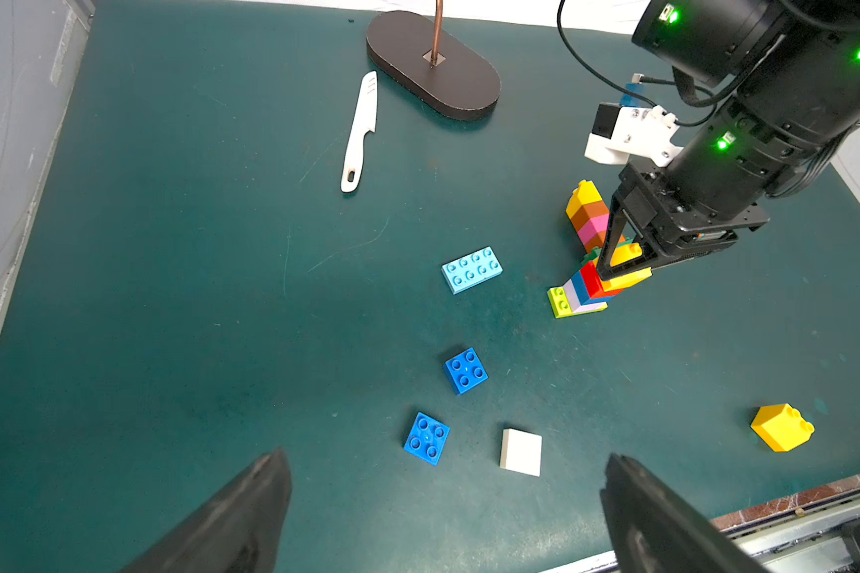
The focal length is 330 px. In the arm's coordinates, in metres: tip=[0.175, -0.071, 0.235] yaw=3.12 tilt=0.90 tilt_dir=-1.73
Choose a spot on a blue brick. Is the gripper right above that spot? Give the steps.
Blue brick: pixel (428, 437)
Going straight down, the gripper lands at: (406, 455)
Gap right in the picture ≈ 0.019 m
Gap up in the picture ≈ 0.013 m
Picture right, in the arm's axes = (cos(yaw), sin(yaw)) = (cos(3.12), sin(3.12)) = (-1.000, 0.022)
Picture up, in the arm's axes = (-sin(yaw), cos(yaw)) = (-0.022, -1.000)
Move = gap right · picture right + gap up · picture up = 0.019 · (-1.000, 0.022) + 0.013 · (-0.022, -1.000) = (-0.019, -0.013) m
Target = tip + move = (0.175, -0.071) + (-0.019, -0.013) = (0.156, -0.084) m
Distance to move = √((-0.019)² + (-0.013)²) = 0.023 m
Lined up (within 0.02 m)? 0.023 ≥ 0.02, so no
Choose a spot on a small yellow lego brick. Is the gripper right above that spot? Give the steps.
Small yellow lego brick: pixel (780, 425)
Going straight down, the gripper lands at: (406, 455)
Gap right in the picture ≈ 0.382 m
Gap up in the picture ≈ 0.021 m
Picture right, in the arm's axes = (cos(yaw), sin(yaw)) = (cos(3.12), sin(3.12)) = (-1.000, 0.022)
Picture up, in the arm's axes = (-sin(yaw), cos(yaw)) = (-0.022, -1.000)
Move = gap right · picture right + gap up · picture up = 0.382 · (-1.000, 0.022) + 0.021 · (-0.022, -1.000) = (-0.382, -0.013) m
Target = tip + move = (0.175, -0.071) + (-0.382, -0.013) = (-0.207, -0.084) m
Distance to move = √((-0.382)² + (-0.013)²) = 0.382 m
Lined up (within 0.02 m)? 0.382 ≥ 0.02, so no
